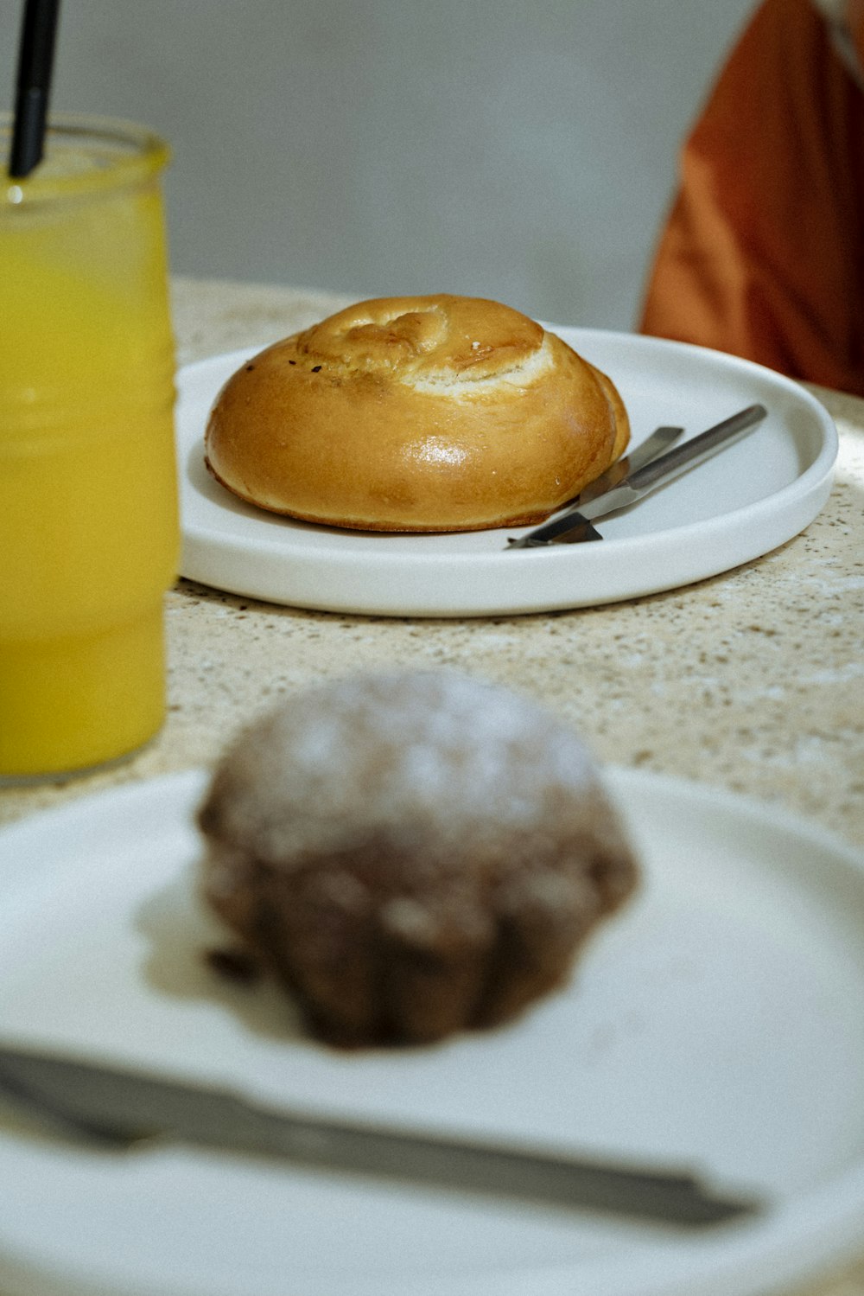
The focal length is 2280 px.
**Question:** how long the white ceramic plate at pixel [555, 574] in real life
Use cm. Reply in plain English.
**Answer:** It comes to about 18.2 cm.

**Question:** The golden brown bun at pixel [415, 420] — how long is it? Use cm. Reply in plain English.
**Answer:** Estimated 11.7 cm.

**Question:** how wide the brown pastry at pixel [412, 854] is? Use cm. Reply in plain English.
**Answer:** Somewhere near 8.2 cm.

